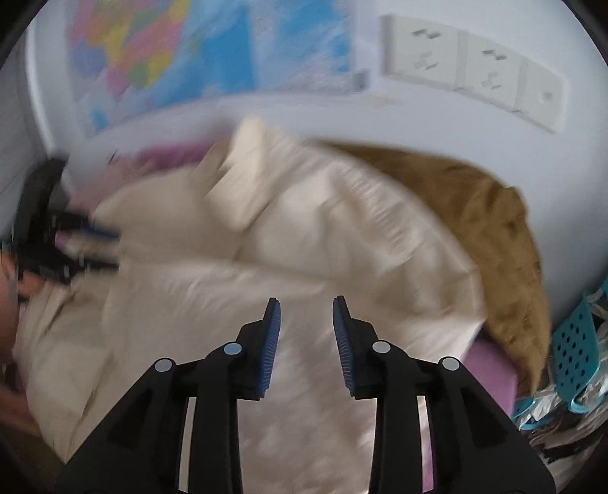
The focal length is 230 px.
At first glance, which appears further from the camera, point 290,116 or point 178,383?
point 290,116

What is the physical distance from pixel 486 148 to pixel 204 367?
1.331ft

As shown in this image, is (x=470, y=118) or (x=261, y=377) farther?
(x=470, y=118)

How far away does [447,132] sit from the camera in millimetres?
268

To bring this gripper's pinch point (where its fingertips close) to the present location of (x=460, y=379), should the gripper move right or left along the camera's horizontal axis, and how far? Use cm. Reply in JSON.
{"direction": "right", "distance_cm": 4.8}

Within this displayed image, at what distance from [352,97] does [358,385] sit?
35.6 centimetres

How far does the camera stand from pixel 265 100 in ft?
1.11

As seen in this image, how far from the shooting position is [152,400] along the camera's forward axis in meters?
0.05

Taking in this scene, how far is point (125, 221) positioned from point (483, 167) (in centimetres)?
49.5

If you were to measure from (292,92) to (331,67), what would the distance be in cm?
7.8

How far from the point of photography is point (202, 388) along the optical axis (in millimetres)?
59

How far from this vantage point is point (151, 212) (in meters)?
0.23

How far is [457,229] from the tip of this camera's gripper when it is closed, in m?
0.16

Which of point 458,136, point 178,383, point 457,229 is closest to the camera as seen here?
point 178,383

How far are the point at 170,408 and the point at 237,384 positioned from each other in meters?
0.03

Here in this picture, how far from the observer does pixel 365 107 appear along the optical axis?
0.30 metres

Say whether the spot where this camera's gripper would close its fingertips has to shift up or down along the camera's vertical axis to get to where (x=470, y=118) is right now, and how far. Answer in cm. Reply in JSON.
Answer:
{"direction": "up", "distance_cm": 22.3}

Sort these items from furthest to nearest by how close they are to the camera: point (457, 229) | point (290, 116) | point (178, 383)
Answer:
point (290, 116) > point (457, 229) > point (178, 383)

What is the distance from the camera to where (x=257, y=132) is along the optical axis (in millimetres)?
204

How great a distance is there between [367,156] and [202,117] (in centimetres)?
35.3

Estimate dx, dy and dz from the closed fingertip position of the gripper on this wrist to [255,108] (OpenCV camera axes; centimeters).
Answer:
(-8.9, -28.5, 22.7)

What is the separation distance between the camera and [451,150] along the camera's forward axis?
28.3 centimetres

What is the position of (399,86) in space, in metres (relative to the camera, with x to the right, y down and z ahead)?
(0.132, -0.227, 0.253)

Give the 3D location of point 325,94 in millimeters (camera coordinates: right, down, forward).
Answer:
(31, -236, 302)

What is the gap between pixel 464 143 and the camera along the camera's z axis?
265 millimetres

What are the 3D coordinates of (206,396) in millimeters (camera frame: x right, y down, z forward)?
(-30, 44, 56)

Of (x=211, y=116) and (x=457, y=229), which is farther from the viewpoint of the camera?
(x=211, y=116)
